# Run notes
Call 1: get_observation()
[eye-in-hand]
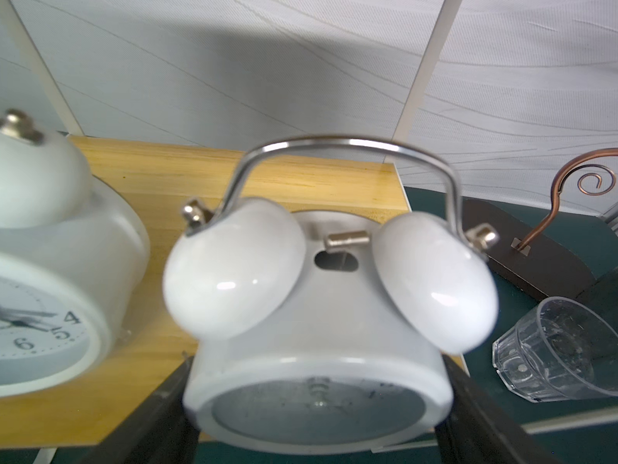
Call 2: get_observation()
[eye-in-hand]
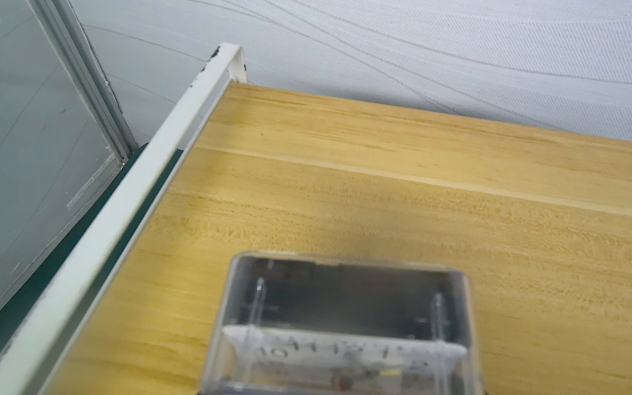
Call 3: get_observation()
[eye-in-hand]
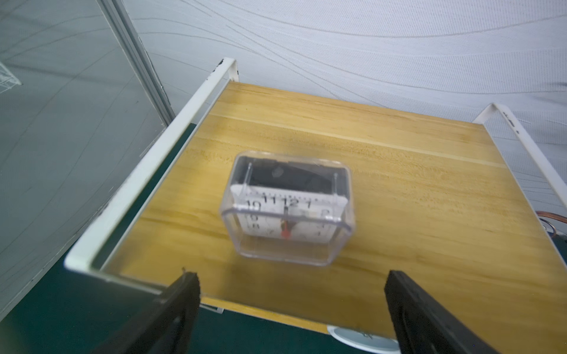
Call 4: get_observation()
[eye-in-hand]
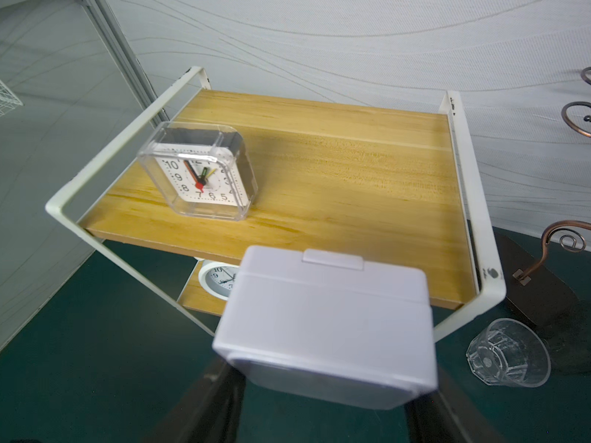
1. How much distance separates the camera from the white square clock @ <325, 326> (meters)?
0.071
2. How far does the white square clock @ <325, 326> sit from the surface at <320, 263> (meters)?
0.019
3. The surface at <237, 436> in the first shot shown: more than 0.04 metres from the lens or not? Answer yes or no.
Yes.
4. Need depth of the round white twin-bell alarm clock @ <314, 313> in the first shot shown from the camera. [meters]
0.065
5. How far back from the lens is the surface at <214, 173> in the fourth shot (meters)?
0.165
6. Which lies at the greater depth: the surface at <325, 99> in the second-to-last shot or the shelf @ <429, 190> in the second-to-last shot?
surface at <325, 99> in the second-to-last shot
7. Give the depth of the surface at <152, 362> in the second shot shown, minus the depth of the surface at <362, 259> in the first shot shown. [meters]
0.051
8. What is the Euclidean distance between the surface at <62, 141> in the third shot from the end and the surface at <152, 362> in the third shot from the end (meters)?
0.575
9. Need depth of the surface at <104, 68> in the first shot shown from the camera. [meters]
0.388
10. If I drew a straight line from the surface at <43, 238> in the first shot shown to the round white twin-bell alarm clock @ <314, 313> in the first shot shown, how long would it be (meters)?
0.084
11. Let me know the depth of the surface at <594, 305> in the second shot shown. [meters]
0.143
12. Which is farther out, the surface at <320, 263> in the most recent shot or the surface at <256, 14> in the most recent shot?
surface at <256, 14> in the most recent shot
